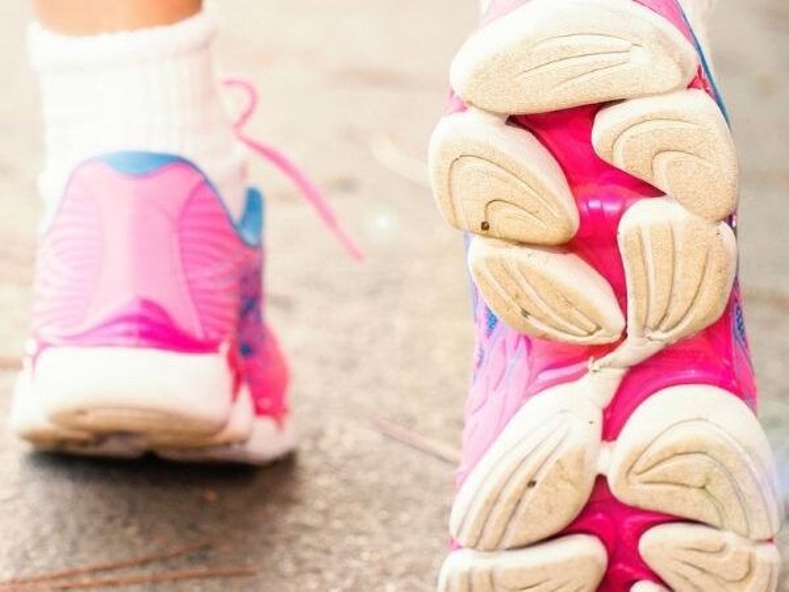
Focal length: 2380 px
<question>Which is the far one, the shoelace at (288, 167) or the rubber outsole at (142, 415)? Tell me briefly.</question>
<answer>The shoelace, by depth.</answer>
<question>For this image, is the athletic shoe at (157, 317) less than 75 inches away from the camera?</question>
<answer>yes</answer>
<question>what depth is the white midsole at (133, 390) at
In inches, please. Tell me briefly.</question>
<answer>Looks like 31.7 inches.</answer>
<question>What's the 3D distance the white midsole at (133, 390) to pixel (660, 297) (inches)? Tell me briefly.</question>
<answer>I get 7.8 inches.</answer>
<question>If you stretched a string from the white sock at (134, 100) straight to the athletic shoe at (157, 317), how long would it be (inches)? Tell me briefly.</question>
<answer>About 3.3 inches apart.</answer>
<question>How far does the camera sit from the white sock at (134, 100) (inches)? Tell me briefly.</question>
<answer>33.9 inches from the camera.</answer>
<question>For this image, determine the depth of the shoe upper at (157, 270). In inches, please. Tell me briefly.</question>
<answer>Its depth is about 33.0 inches.</answer>
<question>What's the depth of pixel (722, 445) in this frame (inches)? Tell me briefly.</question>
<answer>That's 27.7 inches.</answer>
